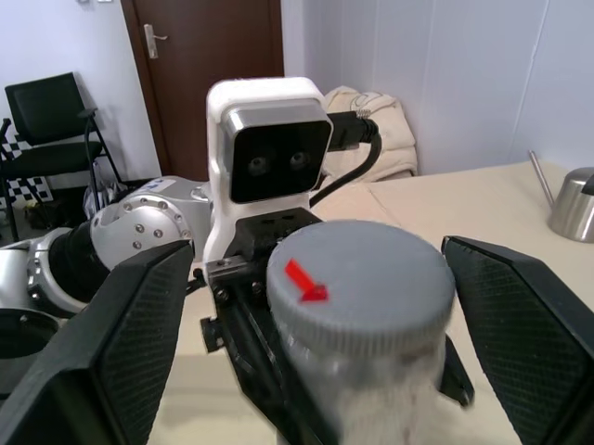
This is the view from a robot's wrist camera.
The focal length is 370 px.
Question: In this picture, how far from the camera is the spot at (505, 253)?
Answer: 7.8 cm

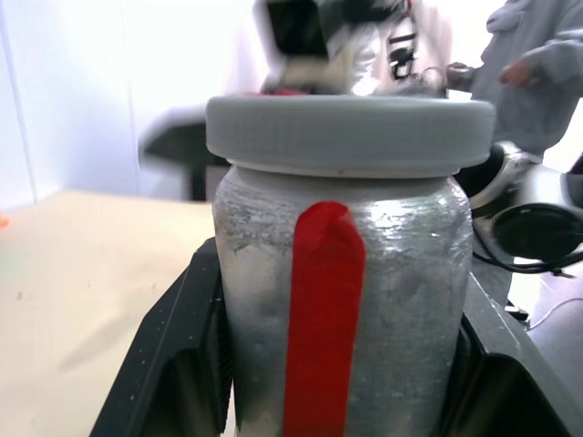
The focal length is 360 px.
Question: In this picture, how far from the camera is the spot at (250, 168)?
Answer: 6.3 cm

